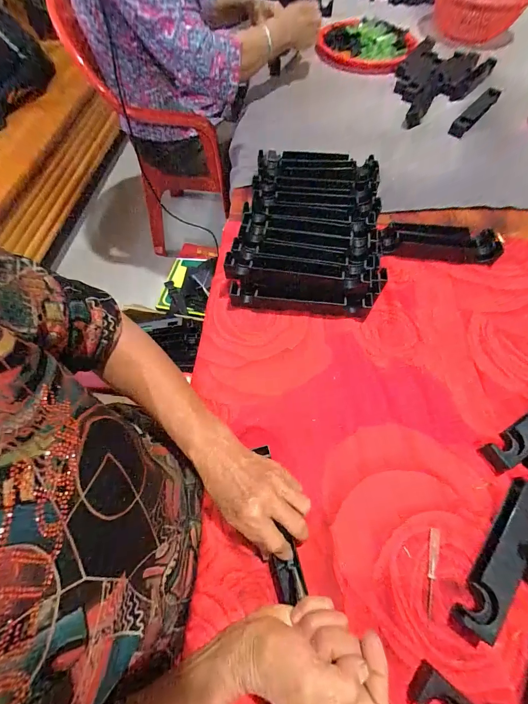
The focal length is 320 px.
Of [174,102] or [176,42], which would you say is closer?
[176,42]

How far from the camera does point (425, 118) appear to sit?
69.7 cm

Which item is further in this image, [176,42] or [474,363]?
[176,42]

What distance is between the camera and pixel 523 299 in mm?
482

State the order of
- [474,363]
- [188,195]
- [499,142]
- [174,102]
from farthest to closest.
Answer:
[188,195]
[174,102]
[499,142]
[474,363]

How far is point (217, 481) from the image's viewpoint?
0.32 m

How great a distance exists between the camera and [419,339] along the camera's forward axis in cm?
44.0

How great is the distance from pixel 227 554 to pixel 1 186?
5.419ft

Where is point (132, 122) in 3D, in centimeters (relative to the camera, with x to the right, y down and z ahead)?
(-33.9, -59.4, 82.8)

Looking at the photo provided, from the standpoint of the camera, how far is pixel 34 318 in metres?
0.23

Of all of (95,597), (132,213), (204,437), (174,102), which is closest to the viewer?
(95,597)

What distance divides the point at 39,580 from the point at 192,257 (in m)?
1.03

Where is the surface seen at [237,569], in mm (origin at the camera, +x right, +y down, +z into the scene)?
(-27, 221, 332)

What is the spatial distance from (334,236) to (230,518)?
1.249 ft

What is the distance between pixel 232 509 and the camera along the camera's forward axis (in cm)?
30.3

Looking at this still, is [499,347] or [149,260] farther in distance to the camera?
[149,260]

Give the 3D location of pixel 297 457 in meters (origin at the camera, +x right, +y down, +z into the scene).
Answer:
(0.039, 0.122, 0.374)

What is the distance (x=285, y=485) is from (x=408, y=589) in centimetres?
16.2

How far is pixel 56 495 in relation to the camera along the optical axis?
0.19 metres

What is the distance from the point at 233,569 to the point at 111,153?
1.46 meters

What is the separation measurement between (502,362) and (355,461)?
255mm

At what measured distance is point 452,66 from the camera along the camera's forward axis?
0.78 meters

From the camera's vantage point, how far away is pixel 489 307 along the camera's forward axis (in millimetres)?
470
